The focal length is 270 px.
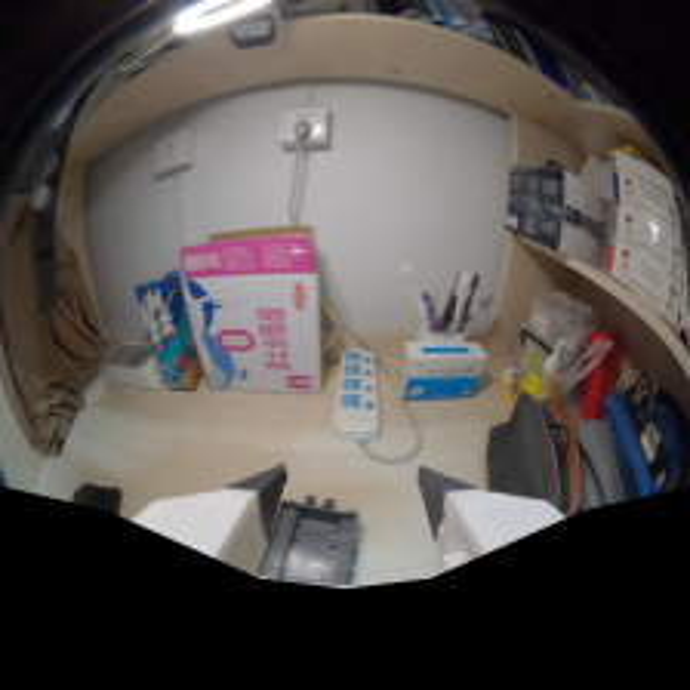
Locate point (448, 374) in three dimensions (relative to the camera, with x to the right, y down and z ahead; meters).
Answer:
(0.177, 0.047, 0.439)

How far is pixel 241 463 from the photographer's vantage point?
1.149ft

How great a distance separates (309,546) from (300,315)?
321mm

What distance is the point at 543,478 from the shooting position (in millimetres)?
203

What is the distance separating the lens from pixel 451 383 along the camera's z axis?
0.451 m

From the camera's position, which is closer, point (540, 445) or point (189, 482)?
point (540, 445)

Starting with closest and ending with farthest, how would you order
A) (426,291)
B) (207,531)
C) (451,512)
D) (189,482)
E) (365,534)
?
(207,531), (451,512), (365,534), (189,482), (426,291)

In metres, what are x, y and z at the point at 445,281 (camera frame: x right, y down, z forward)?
(0.229, -0.149, 0.576)

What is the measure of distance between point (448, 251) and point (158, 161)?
675mm

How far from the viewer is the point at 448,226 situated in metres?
0.508

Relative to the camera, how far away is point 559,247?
0.285 meters

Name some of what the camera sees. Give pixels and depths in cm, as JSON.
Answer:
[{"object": "white power strip", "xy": [358, 392], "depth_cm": 44.6}, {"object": "black bag", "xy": [531, 448], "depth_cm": 25.1}, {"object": "toothbrush holder", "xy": [438, 334], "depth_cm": 46.1}, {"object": "pink carton", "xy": [254, 315], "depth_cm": 39.7}, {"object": "pale wooden desk", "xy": [186, 448], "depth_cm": 35.9}, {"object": "blue pack", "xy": [167, 331], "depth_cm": 39.9}]

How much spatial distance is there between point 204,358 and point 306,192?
1.226 ft

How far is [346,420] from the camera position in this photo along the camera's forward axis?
395 millimetres

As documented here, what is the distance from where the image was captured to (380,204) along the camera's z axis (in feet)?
1.593

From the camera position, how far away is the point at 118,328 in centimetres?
58.7

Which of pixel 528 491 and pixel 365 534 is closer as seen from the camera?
pixel 528 491

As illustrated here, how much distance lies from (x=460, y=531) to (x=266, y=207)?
573 mm
